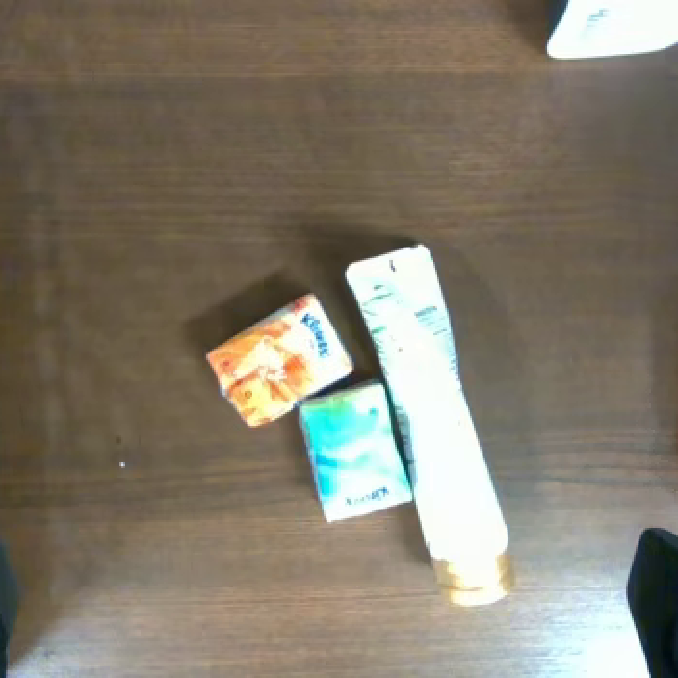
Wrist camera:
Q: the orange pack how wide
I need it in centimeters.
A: 5.3
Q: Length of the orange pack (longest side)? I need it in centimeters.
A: 7.6
